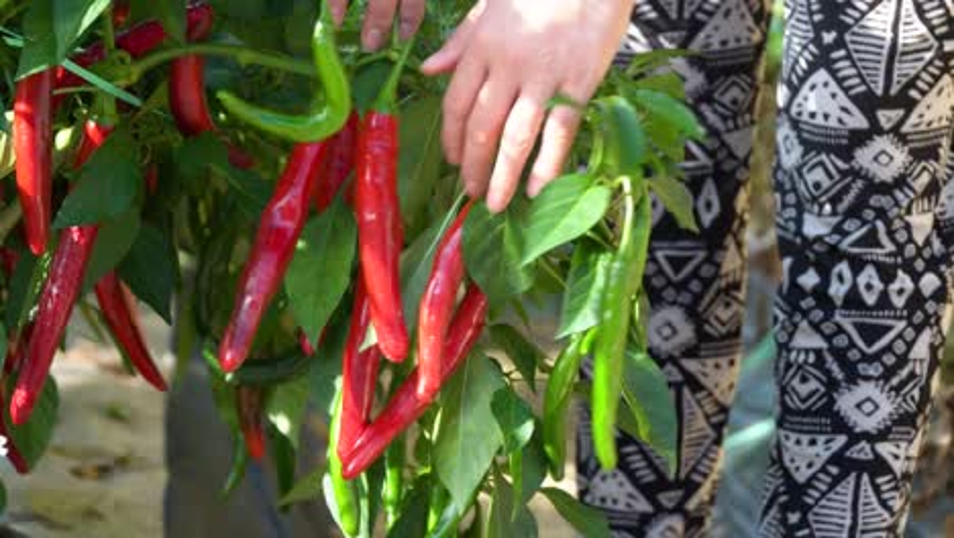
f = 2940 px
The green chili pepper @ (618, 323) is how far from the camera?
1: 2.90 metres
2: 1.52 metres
2
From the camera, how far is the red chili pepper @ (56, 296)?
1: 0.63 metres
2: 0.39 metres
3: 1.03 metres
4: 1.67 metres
4
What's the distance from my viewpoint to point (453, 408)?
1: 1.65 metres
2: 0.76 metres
1
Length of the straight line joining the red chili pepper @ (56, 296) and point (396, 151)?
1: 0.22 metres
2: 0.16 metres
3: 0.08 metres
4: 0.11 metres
1
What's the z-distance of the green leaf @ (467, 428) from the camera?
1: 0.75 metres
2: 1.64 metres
2
